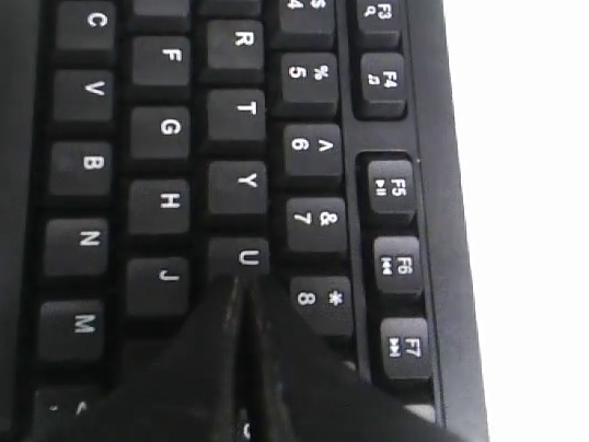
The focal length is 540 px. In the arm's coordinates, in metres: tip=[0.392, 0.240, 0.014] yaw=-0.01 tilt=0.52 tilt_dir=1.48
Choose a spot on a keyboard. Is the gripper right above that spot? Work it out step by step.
Keyboard: pixel (133, 126)
Spot straight below the gripper: (243, 339)
Error right in the image ~ -0.029 m
Error up in the image ~ 0.051 m
Image right, in the arm's axes = (cos(yaw), sin(yaw)) = (cos(-0.01), sin(-0.01)) = (1.000, -0.010)
Image up, in the arm's axes = (-sin(yaw), cos(yaw)) = (0.010, 1.000)
Move = error right * image right + error up * image up = -0.029 * (1.000, -0.010) + 0.051 * (0.010, 1.000) = (-0.028, 0.051) m
Target = tip + move = (0.392, 0.240) + (-0.028, 0.051) = (0.364, 0.291) m
Distance to move = sqrt((-0.028)**2 + 0.051**2) = 0.058 m
Lined up (within 0.02 m)? 0.058 >= 0.02, so no
